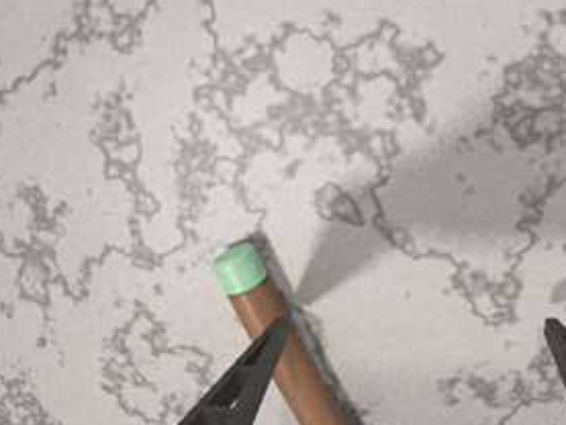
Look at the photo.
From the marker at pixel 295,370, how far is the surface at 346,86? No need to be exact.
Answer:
approx 8cm
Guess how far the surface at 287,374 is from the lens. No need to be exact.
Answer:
About 16cm.
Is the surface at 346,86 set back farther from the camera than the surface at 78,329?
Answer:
Nope
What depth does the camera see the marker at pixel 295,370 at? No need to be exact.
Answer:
Around 16cm.
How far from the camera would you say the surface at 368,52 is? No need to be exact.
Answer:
Approximately 14cm.
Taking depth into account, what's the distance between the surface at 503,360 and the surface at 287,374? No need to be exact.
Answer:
Roughly 7cm in a straight line.
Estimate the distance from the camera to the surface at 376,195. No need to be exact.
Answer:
Close to 16cm.
